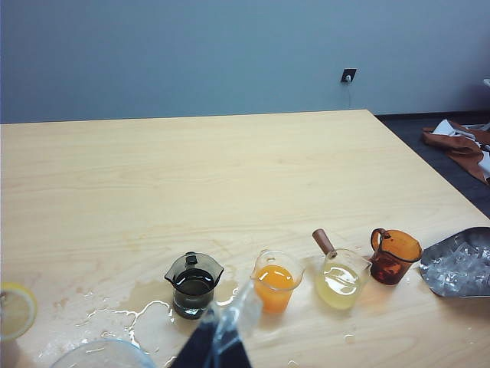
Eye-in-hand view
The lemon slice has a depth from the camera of 0.309 m.
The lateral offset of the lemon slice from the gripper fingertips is 0.202 m left.
